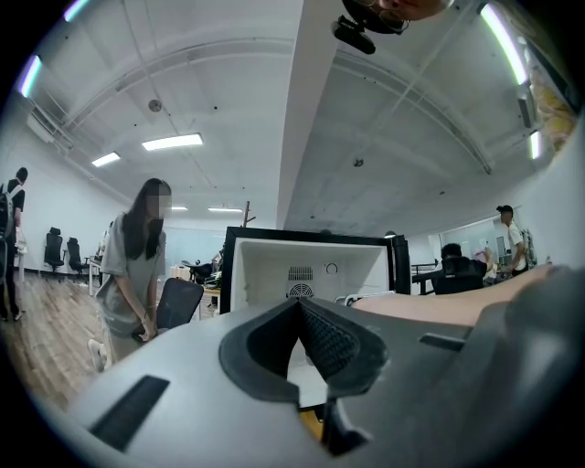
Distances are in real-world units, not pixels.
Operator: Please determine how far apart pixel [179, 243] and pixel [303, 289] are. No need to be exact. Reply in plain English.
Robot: As the crow flies, pixel [179, 243] to pixel [303, 289] is 5.7m.
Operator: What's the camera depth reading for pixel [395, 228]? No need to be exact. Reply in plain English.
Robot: In this image, the depth of pixel [395, 228] is roughly 5.4m.
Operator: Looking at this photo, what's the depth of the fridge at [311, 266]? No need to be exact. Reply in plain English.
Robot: Looking through the camera, the fridge at [311, 266] is about 0.5m away.
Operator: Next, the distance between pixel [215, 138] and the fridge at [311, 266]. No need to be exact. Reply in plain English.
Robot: The distance of pixel [215, 138] from the fridge at [311, 266] is about 3.3m.
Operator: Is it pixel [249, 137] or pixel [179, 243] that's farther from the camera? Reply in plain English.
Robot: When pixel [249, 137] and pixel [179, 243] are compared by camera distance, the farther is pixel [179, 243].
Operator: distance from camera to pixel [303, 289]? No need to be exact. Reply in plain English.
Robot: Pixel [303, 289] is at a depth of 0.5m.
